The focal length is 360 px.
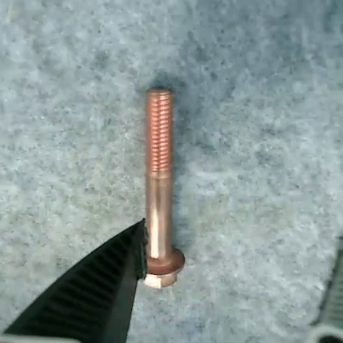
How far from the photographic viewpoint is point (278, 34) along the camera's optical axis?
109mm

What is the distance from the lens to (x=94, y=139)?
0.131 metres

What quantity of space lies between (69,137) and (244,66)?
0.217 feet

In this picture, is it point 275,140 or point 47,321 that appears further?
point 275,140

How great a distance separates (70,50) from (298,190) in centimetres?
9.1

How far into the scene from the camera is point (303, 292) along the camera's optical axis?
0.482 feet

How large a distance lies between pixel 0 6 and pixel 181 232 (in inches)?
3.97

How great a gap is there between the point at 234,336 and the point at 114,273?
0.286ft

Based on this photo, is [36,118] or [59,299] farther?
[36,118]

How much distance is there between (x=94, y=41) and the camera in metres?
0.117

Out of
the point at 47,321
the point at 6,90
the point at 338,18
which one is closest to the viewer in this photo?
the point at 47,321

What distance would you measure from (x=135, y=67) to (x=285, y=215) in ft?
0.246

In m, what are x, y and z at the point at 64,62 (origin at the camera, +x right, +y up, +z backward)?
(-0.036, 0.036, -0.121)

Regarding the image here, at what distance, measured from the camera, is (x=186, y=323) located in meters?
0.163

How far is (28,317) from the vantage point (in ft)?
0.276

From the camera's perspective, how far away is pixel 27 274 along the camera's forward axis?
0.164 m

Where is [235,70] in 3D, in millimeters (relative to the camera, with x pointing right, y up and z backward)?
(20, 32, -115)

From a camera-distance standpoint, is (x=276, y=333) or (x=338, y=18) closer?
(x=338, y=18)

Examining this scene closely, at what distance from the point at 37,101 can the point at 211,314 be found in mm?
114

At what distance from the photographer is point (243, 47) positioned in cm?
11.2

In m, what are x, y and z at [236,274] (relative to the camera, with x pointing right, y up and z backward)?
(0.027, -0.042, -0.148)

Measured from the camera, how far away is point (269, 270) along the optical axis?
0.144m

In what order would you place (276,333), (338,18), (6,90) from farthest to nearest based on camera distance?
1. (276,333)
2. (6,90)
3. (338,18)
